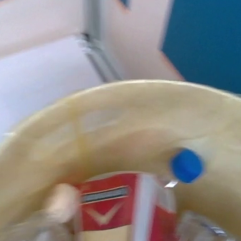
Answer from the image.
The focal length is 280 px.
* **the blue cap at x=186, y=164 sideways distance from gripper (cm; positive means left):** -7.0
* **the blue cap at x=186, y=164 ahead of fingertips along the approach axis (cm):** 15.2
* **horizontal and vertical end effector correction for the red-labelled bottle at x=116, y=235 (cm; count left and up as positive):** [-0.1, -7.5]
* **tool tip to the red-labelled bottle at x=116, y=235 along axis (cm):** 5.9
